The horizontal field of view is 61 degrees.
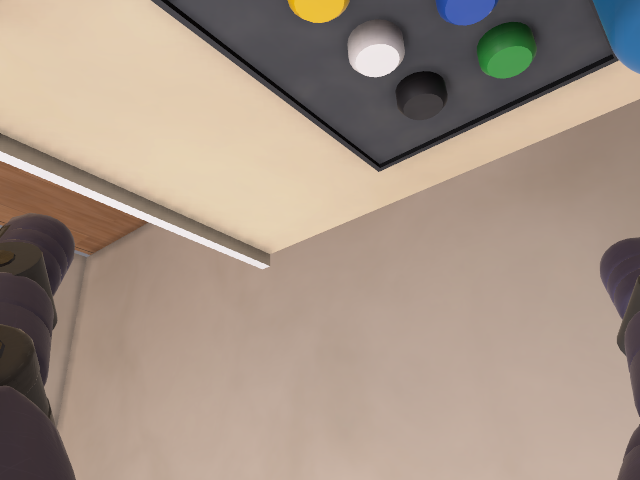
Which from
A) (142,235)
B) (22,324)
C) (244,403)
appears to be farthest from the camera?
(142,235)

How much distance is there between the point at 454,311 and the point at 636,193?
0.422 meters

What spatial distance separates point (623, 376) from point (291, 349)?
795mm

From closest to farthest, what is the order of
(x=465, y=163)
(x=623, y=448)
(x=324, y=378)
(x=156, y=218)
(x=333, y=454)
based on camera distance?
(x=465, y=163), (x=156, y=218), (x=623, y=448), (x=333, y=454), (x=324, y=378)

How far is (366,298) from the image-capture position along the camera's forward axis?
134.5cm

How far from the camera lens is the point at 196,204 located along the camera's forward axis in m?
0.510

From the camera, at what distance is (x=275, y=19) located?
313 mm

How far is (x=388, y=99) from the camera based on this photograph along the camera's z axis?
14.85 inches

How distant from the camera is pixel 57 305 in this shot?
7.409 ft

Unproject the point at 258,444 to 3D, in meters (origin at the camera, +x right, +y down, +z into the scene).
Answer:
(-0.161, 0.535, 1.411)

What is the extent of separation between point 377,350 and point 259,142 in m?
0.926

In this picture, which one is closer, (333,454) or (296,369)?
(333,454)

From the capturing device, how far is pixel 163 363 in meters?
1.796

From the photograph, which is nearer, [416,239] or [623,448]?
[623,448]

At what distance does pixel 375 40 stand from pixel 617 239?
34.85 inches

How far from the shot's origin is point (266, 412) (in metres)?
1.431

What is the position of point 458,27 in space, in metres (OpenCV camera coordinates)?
(0.083, -0.127, 0.323)

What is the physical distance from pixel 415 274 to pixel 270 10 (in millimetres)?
1024

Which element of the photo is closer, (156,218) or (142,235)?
(156,218)

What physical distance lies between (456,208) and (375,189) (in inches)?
31.94

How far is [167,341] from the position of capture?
1823mm

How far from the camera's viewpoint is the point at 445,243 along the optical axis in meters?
1.252

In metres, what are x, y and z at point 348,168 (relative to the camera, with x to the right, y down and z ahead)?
(0.025, -0.062, 0.467)
